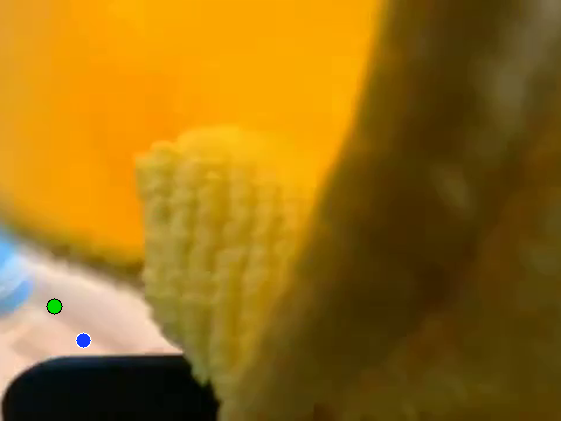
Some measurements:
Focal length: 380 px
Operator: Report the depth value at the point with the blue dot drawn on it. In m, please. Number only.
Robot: 0.390
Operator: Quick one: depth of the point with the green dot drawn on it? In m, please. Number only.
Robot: 0.414
